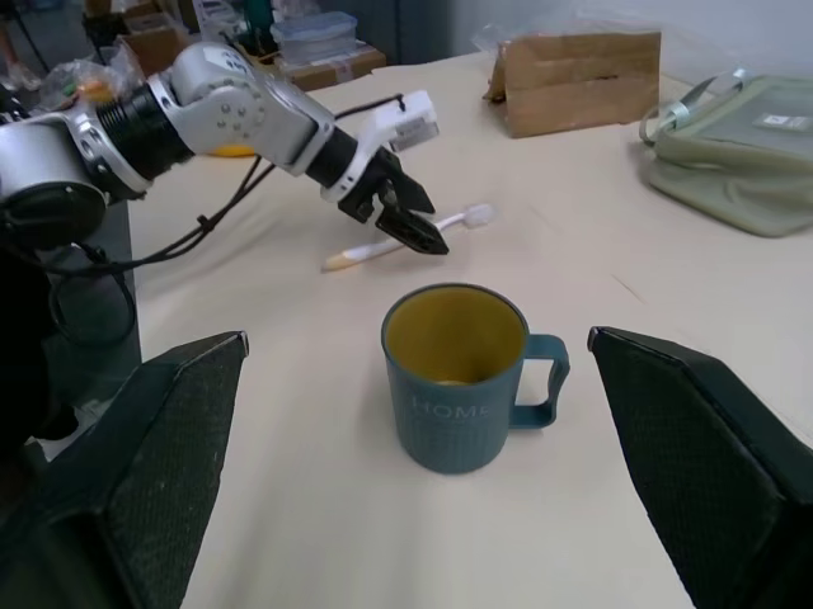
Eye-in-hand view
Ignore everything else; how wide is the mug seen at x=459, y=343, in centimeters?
About 9.7 cm.
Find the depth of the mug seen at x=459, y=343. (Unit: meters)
0.311 m from the camera.
